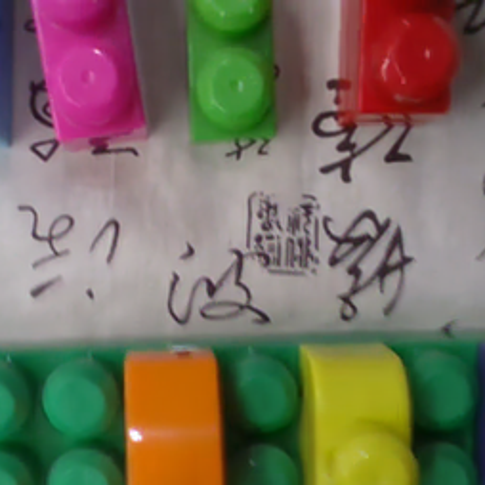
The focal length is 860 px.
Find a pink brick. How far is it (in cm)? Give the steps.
Location: (100, 67)
Edges: (46, 76), (134, 62)
Apparent size = sqrt((134 - 46)^2 + (76 - 62)^2) = 89 px
Real size ≈ 2.9 cm
Depth = focal length * real size / apparent size = 860 * 2.9 / 89 = 28.0 cm
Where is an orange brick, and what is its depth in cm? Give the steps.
Location: (172, 382)
Edges: (129, 480), (222, 476)
Apparent size = sqrt((222 - 129)^2 + (480 - 476)^2) = 93 px
Real size ≈ 3.1 cm
Depth = focal length * real size / apparent size = 860 * 3.1 / 93 = 28.7 cm
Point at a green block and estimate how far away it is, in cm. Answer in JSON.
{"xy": [231, 46], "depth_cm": 29.9}
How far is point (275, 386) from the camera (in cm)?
30.1
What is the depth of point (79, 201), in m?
0.330
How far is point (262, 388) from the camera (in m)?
0.301
